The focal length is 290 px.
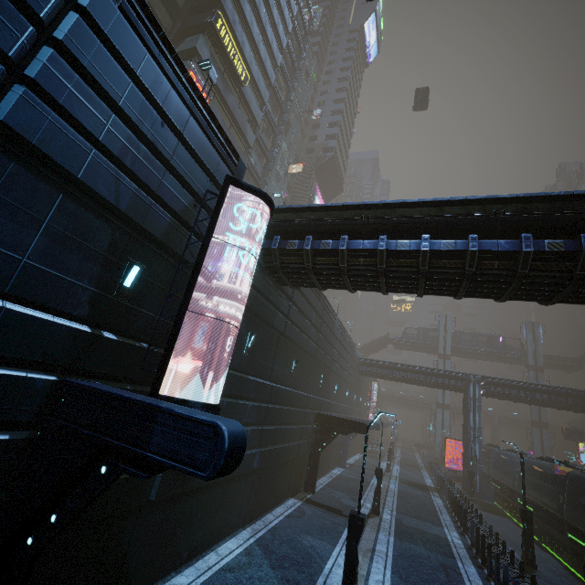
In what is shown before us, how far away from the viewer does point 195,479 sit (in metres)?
8.94

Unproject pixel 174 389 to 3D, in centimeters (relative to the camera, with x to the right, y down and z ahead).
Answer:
(-331, 272, 817)

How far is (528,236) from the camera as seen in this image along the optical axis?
843 cm

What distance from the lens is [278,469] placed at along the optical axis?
51.1 ft

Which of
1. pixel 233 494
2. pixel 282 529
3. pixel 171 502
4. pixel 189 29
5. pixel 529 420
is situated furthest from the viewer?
pixel 529 420

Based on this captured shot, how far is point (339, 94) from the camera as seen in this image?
55375mm

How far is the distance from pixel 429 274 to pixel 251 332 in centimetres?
697

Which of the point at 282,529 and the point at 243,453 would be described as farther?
the point at 282,529

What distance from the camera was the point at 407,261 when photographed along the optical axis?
32.0ft

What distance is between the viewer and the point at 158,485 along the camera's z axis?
759 centimetres

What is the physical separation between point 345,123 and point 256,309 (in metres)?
56.8

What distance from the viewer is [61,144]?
16.6 ft

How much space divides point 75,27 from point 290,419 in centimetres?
1641

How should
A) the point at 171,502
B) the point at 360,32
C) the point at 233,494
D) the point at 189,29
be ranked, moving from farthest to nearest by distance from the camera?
the point at 360,32 → the point at 189,29 → the point at 233,494 → the point at 171,502

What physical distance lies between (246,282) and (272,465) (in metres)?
10.3

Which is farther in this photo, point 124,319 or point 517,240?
point 517,240

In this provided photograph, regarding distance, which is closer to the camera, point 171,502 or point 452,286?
point 171,502

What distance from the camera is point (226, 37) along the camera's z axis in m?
23.5

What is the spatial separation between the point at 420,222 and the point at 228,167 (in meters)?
6.83

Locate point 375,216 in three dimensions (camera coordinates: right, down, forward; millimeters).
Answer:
(2987, -2756, 10562)

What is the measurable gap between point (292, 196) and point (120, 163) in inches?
1779

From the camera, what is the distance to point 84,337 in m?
5.61

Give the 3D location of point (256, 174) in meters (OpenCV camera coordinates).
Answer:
(-3.99, -13.09, 32.34)
